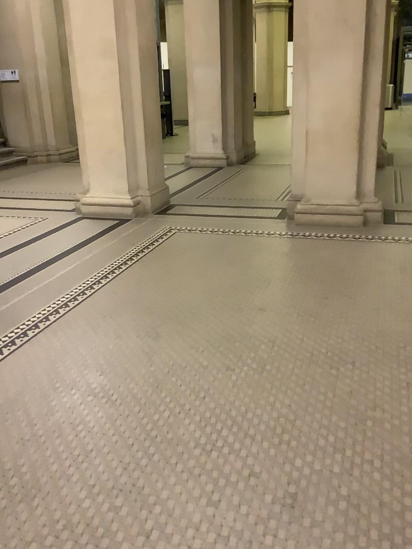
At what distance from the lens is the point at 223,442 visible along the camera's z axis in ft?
8.22

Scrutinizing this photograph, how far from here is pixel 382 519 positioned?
205 cm

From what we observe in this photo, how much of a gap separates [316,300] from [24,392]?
2.07 meters

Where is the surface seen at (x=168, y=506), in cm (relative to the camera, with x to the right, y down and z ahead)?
(-14, 88, 215)

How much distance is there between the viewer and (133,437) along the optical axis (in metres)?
2.56

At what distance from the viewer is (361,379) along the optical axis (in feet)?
9.72

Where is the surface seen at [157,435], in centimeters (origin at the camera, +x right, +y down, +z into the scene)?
(-22, 73, 258)

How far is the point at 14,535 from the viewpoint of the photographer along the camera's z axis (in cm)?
204

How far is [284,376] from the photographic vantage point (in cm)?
302

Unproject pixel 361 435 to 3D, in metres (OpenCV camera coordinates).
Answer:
(0.69, 0.72, 2.52)

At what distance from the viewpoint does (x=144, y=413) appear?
2741 millimetres

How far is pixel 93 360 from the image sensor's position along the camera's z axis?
10.7 feet

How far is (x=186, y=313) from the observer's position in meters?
3.87

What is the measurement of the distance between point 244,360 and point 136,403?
70cm

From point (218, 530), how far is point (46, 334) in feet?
6.56
